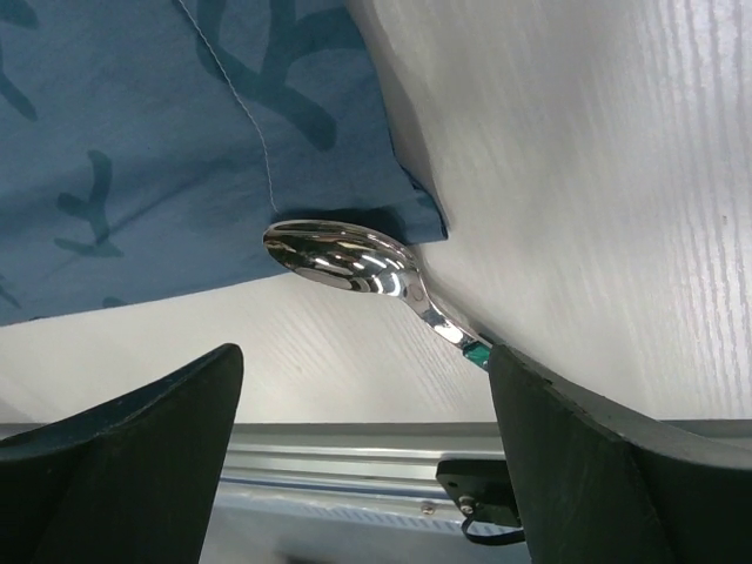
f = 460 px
**Question:** After a quarter turn to the left, which edge would the cloth at pixel (134, 182) be closer to, the top or bottom?
**Answer:** bottom

**Question:** When the cloth at pixel (134, 182) is dragged toward the photo's centre, which side of it leads, left or right?
**Answer:** right

